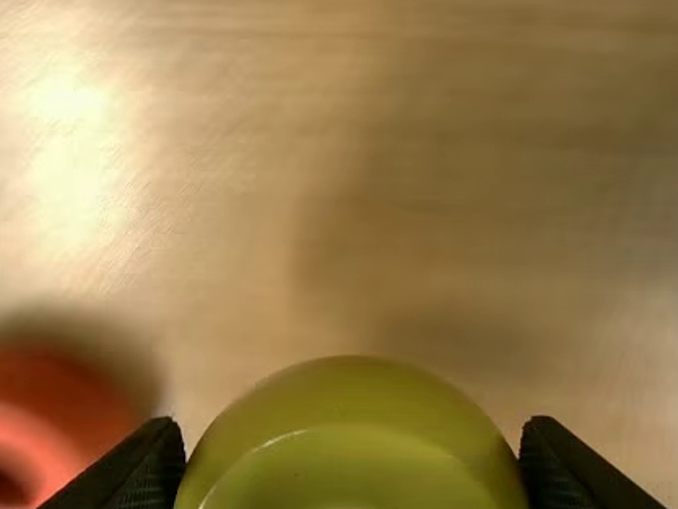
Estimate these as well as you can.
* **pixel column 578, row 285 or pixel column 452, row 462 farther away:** pixel column 578, row 285
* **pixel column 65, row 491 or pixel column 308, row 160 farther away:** pixel column 308, row 160
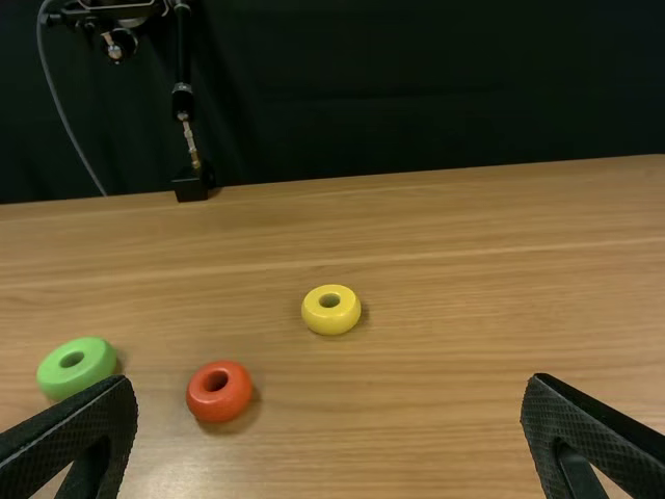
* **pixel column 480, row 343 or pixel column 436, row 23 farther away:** pixel column 436, row 23
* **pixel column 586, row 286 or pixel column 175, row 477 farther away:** pixel column 586, row 286
